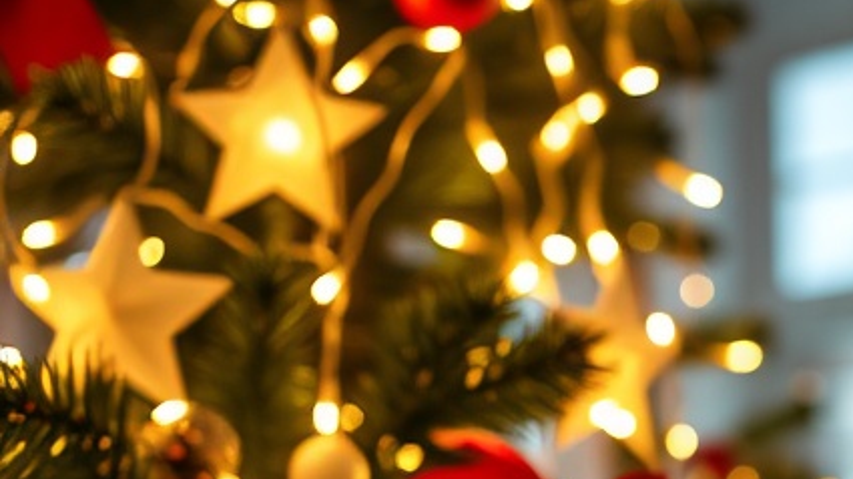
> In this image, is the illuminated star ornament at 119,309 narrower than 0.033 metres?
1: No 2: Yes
1
